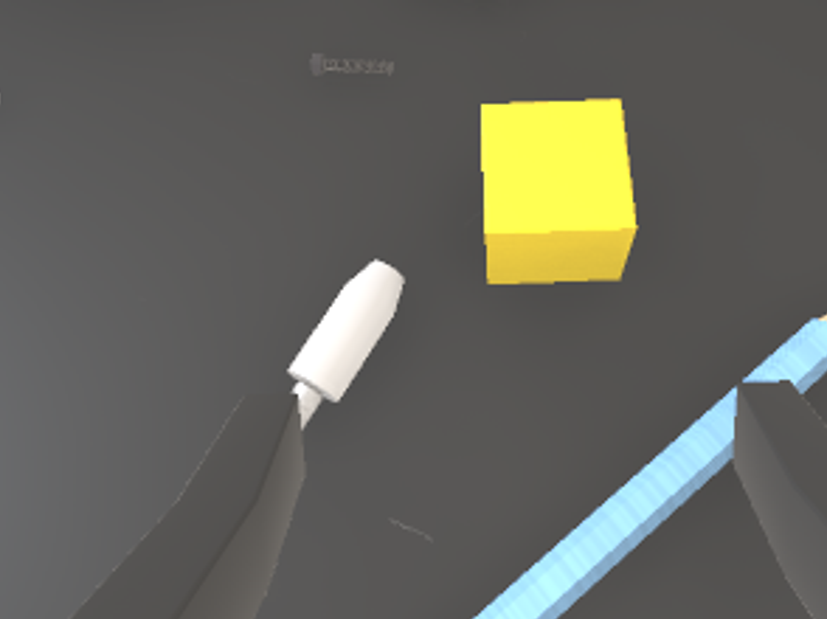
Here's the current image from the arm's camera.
how far sideways is the plug near (x=344, y=336) from the tool tip
left by 0.032m
Say the move that gets the fingers lined up with the block near (x=555, y=192).
right by 0.007m, then up by 0.036m
What's the planar correction from the current tool axis to the pencil near (x=617, y=527)?
right by 0.017m, then down by 0.017m
